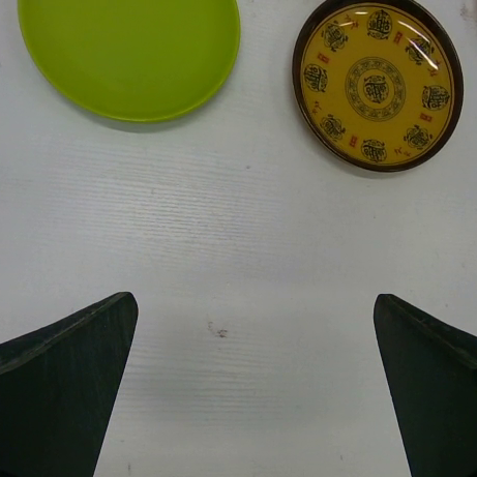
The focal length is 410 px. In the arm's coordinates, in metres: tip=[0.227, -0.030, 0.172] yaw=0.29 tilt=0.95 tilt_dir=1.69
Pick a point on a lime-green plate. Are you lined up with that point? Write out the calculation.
Lime-green plate: at (130, 53)
Where the gripper would land if lowered vertically: (213, 287)
Gap right in the image ≈ -0.064 m
Gap up in the image ≈ 0.173 m
Image right, in the arm's axes = (cos(yaw), sin(yaw)) = (cos(0.29), sin(0.29)) = (0.958, 0.286)
Image up, in the arm's axes = (-sin(yaw), cos(yaw)) = (-0.286, 0.958)
Move = gap right × image right + gap up × image up = -0.064 × (0.958, 0.286) + 0.173 × (-0.286, 0.958) = (-0.111, 0.147) m
Target = tip + move = (0.227, -0.030) + (-0.111, 0.147) = (0.116, 0.117) m
Length of the move = √((-0.111)² + 0.147²) = 0.184 m
Lined up (within 0.02 m)? 0.184 ≥ 0.02, so no
